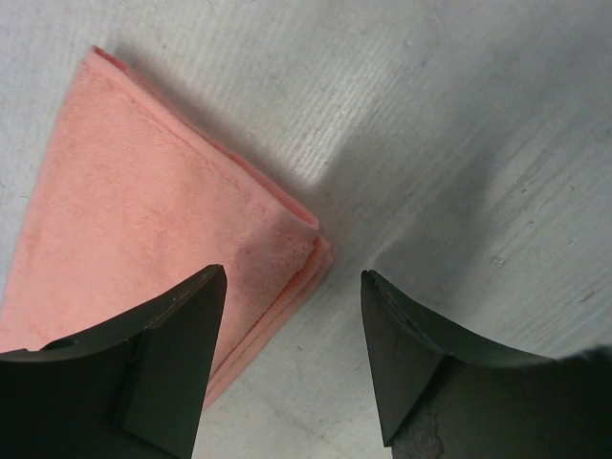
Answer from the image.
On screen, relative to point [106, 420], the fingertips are higher.
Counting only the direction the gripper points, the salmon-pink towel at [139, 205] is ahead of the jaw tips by 3.5cm.
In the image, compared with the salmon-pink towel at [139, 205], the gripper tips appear lower.
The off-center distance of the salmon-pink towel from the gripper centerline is 7.0cm left.
